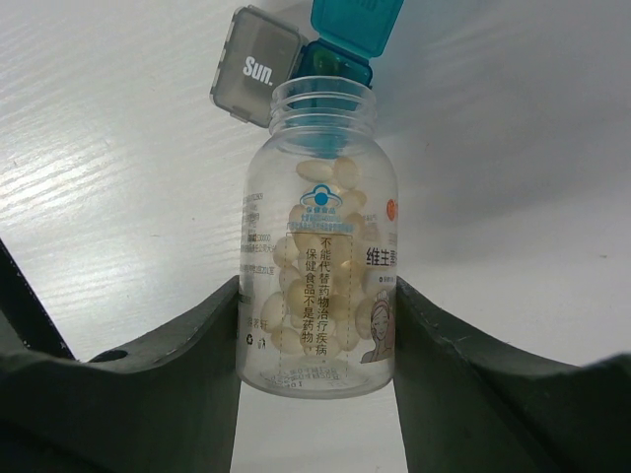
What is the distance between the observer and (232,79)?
0.152 m

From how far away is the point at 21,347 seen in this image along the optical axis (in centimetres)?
26.2

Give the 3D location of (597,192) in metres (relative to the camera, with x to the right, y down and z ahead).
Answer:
(0.121, -0.020, 0.166)

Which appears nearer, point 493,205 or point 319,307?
point 319,307

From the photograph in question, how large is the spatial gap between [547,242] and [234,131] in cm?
15.5

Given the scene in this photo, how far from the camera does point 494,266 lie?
0.610ft

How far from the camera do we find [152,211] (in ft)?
0.675

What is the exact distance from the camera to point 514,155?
16.6 centimetres

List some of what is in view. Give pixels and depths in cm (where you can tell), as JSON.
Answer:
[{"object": "clear pill bottle", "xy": [320, 227]}, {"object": "teal-blue box", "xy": [340, 61], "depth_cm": 14.4}]

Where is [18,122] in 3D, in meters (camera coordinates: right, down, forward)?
(-0.158, -0.061, 0.200)

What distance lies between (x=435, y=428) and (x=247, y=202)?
0.080 m

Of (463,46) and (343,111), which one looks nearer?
(343,111)

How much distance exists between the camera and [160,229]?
0.209 m

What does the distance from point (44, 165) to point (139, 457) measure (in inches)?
7.91

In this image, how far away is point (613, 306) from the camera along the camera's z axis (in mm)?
183

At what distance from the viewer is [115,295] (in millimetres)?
232

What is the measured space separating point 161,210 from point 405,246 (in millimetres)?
129

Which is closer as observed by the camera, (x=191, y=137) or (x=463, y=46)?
(x=463, y=46)
